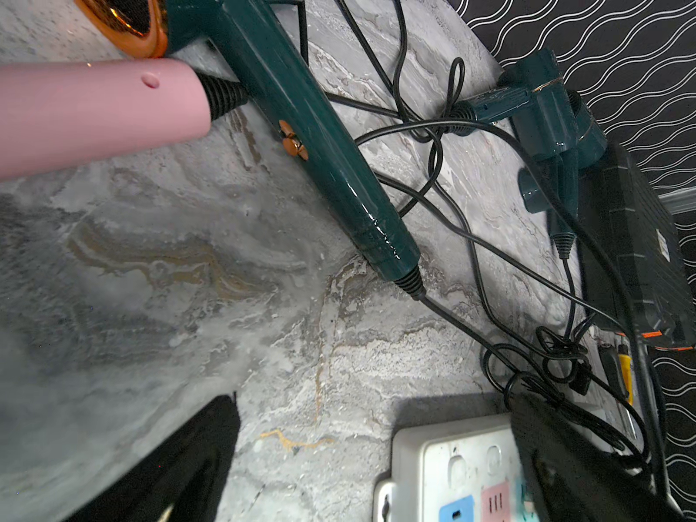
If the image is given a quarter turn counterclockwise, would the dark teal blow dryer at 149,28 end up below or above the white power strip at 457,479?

below

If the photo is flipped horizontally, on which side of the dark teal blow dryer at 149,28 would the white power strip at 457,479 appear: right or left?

left

